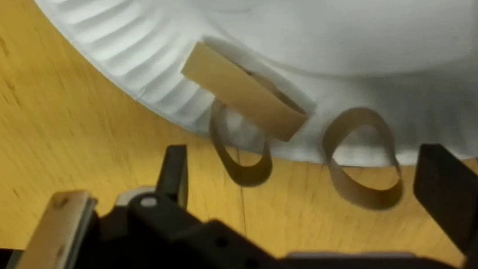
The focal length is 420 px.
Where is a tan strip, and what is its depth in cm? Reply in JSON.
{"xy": [370, 199], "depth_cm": 18.9}
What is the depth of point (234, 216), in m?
0.28
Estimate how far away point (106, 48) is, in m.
0.16
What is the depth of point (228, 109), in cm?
17.9
